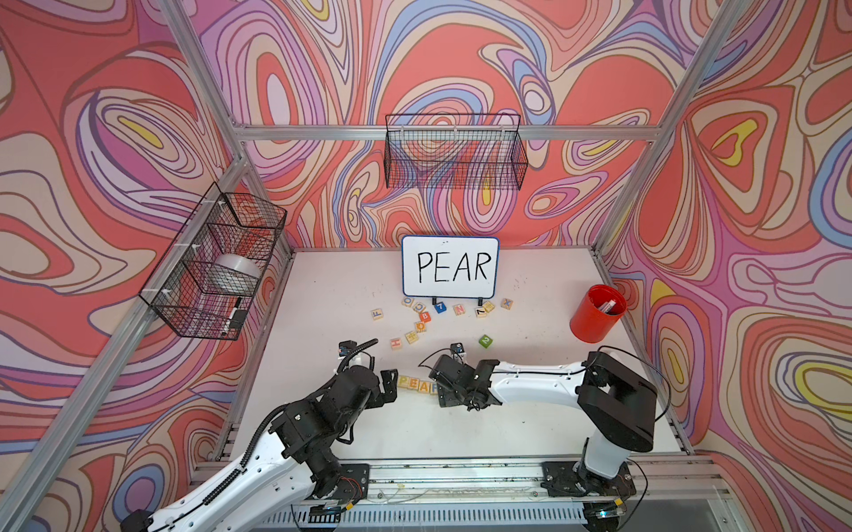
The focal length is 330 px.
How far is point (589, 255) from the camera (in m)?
1.221
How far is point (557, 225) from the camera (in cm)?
120.1
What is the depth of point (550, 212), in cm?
116.0
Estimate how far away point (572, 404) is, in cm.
49.1
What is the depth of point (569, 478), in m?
0.748
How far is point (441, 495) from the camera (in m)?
0.741
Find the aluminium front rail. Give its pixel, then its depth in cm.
(461, 483), 76.6 cm
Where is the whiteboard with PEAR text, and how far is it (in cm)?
(434, 267), 102.4 cm
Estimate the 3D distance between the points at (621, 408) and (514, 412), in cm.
43.4
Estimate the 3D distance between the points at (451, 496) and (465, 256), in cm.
62.7
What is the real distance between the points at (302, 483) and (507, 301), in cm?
73.8
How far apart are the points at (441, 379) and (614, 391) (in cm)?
32.6
